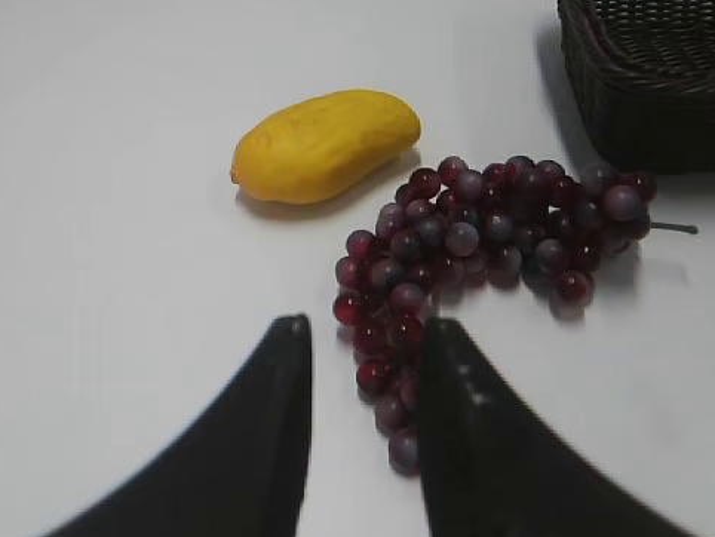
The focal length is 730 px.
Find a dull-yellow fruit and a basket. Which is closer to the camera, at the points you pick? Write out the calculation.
Dull-yellow fruit: pixel (324, 146), depth ≈ 42.0 cm
Basket: pixel (690, 36), depth ≈ 58.5 cm
Depths: 42.0 < 58.5
Answer: dull-yellow fruit
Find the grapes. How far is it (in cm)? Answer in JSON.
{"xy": [482, 251], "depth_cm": 40.1}
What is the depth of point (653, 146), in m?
0.453
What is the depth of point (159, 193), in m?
0.450
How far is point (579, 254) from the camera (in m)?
0.399
